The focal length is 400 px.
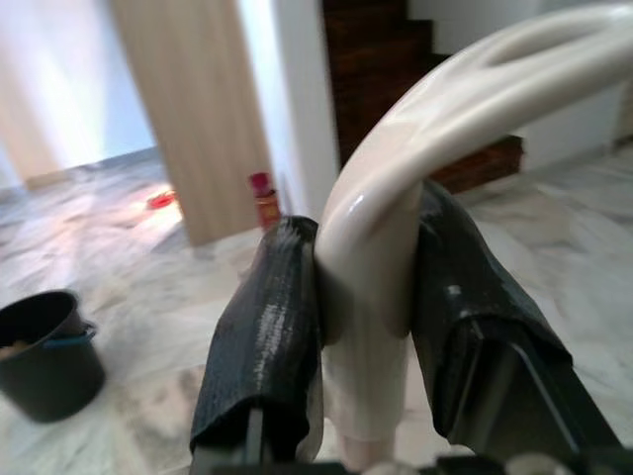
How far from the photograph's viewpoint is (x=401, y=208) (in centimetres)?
6.4

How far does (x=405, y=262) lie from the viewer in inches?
2.70

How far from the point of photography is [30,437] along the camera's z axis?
1.013 m

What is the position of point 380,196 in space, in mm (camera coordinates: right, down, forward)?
(10, -5, 62)

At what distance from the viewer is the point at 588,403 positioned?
7.7cm

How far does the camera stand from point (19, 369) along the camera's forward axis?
3.011 ft

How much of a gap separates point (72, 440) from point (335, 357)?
118.6 cm

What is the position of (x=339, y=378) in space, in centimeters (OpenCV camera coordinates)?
(0.5, 3.4, 9.4)

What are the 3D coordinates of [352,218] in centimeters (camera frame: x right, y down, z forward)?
(0.6, -0.2, 6.4)

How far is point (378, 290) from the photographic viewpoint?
0.071m

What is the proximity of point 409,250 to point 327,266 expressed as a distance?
1.5 centimetres

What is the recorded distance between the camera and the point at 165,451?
92.8 centimetres

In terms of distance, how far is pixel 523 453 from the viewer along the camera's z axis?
0.077m

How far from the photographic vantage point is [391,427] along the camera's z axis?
0.118 m

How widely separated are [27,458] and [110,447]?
0.204 metres

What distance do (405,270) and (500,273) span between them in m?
0.016
